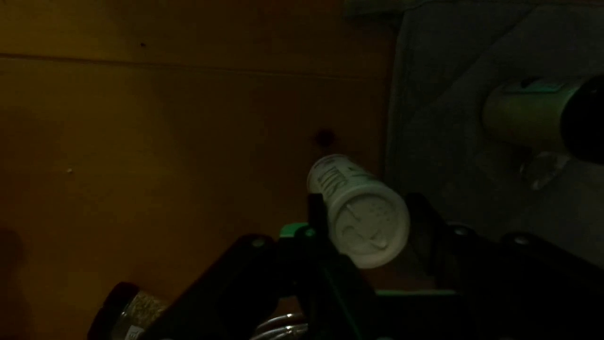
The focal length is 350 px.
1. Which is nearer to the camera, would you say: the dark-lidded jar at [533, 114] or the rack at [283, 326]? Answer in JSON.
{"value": "dark-lidded jar"}
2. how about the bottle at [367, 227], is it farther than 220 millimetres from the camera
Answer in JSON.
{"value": false}
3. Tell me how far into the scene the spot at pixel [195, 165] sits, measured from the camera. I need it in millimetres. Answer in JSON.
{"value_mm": 256}
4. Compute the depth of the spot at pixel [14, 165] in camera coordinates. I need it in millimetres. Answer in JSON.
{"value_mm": 251}
